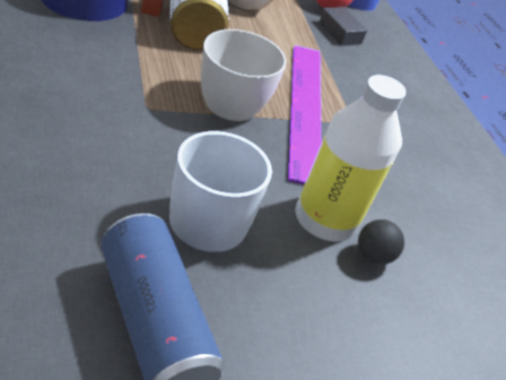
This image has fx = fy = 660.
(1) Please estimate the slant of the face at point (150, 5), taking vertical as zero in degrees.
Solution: Around 0 degrees.
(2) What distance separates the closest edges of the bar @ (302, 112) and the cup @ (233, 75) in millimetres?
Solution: Around 32 mm.
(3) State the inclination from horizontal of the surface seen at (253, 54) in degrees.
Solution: Around 84 degrees.
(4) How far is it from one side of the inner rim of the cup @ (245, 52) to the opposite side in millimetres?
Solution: Around 81 mm.
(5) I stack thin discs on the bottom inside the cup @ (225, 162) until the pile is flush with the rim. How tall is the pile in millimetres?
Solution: Around 61 mm.
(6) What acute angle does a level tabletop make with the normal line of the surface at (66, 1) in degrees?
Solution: Around 0 degrees.
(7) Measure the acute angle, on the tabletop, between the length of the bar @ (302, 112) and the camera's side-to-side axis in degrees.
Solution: Around 86 degrees.
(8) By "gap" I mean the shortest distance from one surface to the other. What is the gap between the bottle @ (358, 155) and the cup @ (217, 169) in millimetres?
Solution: Around 47 mm.
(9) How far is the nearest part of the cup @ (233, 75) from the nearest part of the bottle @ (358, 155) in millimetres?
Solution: Around 102 mm.
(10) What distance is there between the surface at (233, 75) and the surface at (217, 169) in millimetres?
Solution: Around 109 mm.
